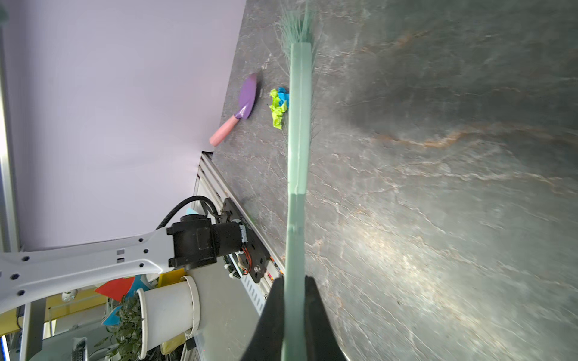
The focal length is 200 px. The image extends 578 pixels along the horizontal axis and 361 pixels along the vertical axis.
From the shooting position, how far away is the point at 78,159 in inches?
19.24

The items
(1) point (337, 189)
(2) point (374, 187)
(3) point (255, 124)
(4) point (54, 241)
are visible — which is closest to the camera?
(2) point (374, 187)

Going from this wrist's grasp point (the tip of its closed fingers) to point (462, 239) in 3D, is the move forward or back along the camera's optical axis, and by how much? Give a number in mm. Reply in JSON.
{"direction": "forward", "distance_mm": 88}

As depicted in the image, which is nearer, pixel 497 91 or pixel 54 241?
pixel 497 91

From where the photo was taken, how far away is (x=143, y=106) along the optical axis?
1.694ft

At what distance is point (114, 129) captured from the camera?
1.655ft

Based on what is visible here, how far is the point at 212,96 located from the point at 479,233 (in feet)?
2.067

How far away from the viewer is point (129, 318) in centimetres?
55.5

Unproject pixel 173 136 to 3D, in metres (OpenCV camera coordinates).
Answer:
(-0.344, -0.101, 0.588)

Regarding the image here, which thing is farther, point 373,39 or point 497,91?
point 373,39

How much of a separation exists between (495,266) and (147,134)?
0.700 m

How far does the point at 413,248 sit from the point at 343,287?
0.107 m

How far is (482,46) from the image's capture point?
17.5 centimetres

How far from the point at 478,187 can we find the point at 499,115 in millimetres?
58

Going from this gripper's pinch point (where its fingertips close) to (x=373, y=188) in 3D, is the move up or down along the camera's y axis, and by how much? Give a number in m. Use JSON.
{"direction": "up", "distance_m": 0.035}

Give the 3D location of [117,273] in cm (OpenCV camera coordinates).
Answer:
(-24.2, 12.9, 28.0)

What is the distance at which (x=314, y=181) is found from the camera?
0.310m

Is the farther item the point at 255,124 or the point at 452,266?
the point at 255,124

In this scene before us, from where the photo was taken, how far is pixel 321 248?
298mm

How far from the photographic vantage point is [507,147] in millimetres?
163

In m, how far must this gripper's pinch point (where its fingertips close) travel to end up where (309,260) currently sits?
0.233

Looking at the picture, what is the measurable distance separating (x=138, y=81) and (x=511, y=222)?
0.680 meters

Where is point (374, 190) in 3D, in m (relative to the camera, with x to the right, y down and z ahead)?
(0.097, 0.019, 0.242)

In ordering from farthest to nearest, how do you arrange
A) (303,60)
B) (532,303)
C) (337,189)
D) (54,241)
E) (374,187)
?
(54,241), (337,189), (374,187), (532,303), (303,60)

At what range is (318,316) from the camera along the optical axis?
0.070 metres

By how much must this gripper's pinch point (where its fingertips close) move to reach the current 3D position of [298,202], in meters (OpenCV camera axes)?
(0.004, -0.038, 0.001)

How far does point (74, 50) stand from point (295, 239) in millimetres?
601
